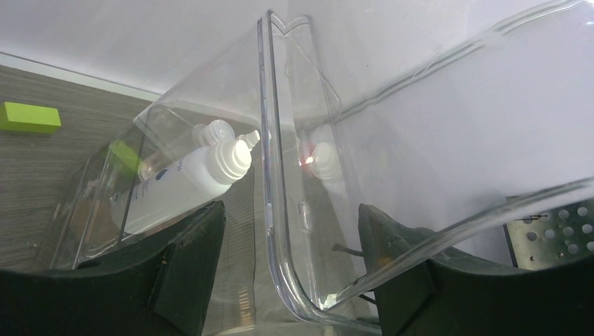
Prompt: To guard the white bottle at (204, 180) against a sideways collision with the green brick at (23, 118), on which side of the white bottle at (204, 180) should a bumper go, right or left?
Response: Left

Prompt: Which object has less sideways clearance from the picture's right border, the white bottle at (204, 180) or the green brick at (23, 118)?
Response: The white bottle

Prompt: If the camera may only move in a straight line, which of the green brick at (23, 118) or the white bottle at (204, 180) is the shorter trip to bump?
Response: The white bottle

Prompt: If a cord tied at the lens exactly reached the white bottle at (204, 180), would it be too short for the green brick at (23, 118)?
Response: Yes

